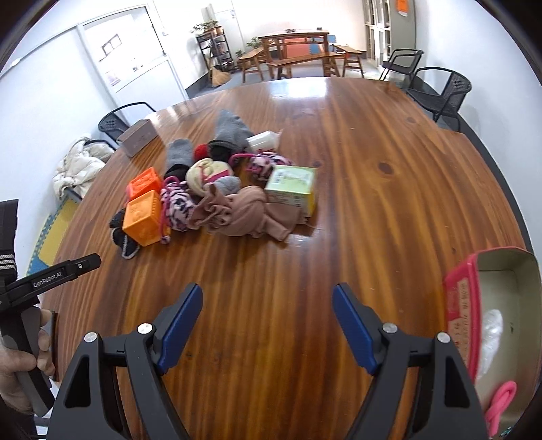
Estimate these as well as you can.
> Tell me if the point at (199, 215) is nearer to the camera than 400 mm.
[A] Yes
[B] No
A
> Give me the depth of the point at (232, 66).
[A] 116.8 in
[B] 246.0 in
A
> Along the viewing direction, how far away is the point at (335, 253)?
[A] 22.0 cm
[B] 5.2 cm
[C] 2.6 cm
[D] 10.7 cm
A
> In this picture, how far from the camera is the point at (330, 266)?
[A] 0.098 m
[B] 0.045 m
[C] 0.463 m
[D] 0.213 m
D
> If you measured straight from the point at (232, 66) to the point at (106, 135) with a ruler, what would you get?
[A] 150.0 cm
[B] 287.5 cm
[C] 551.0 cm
B
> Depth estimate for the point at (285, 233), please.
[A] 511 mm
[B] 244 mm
B
